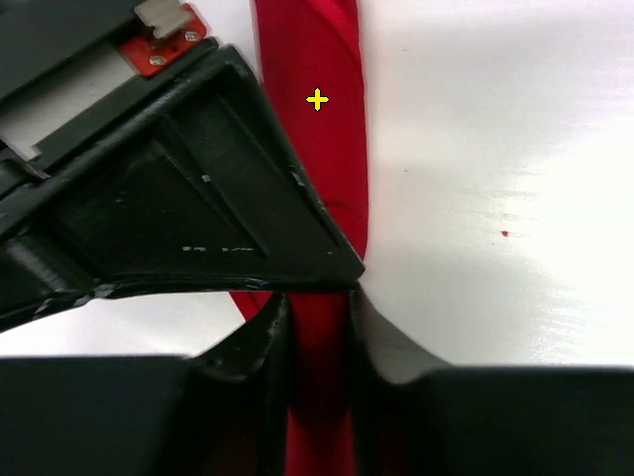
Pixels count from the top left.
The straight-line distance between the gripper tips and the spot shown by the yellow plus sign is 7.3 centimetres.
